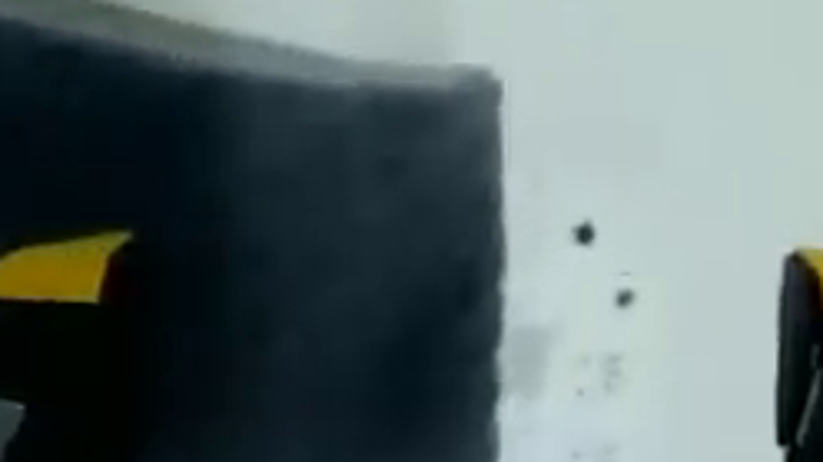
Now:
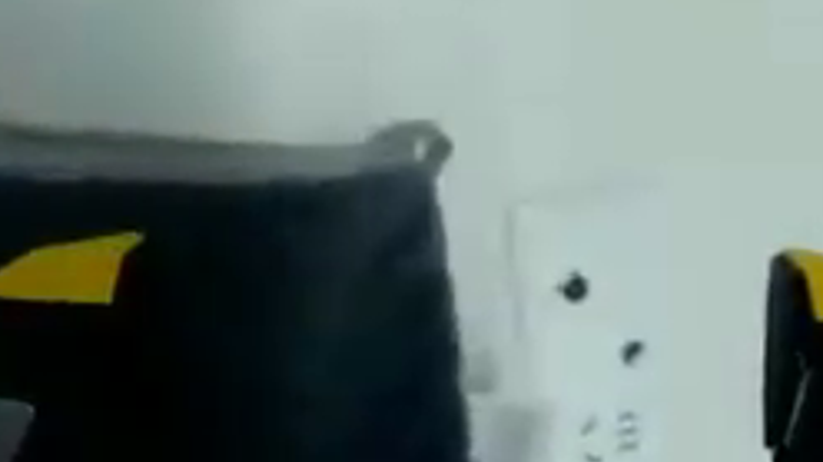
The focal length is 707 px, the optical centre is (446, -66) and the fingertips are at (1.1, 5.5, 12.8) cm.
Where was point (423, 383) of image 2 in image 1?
[470, 285]
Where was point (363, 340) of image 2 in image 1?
[431, 231]
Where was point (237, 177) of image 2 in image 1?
[326, 81]
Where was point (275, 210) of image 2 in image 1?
[363, 111]
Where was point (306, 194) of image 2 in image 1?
[397, 99]
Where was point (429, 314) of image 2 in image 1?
[484, 220]
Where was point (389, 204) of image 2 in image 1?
[465, 119]
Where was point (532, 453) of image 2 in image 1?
[530, 377]
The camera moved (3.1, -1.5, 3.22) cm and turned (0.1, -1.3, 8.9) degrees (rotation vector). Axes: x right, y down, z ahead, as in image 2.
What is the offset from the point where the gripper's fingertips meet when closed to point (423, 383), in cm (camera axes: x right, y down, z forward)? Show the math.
Match in image 1: (470, 285)
Lens distortion: too large to triangulate
Depth by eye ≈ 14.4 cm
Right of the camera ≈ -0.6 cm
Down from the camera ≈ 10.7 cm
From the fingertips = (right, down, depth) − fingertips = (-0.6, 10.7, 14.4) − (1.1, 5.5, 12.8) = (-1.7, 5.2, 1.6) cm
Would closing now pinch that exact spot? no
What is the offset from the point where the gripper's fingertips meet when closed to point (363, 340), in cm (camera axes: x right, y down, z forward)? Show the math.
Match in image 1: (431, 231)
Lens distortion: too large to triangulate
Depth by eye ≈ 14.4 cm
Right of the camera ≈ -1.9 cm
Down from the camera ≈ 9.4 cm
From the fingertips = (right, down, depth) − fingertips = (-1.9, 9.4, 14.4) − (1.1, 5.5, 12.8) = (-3.0, 3.9, 1.6) cm
Would closing now pinch that exact spot? no
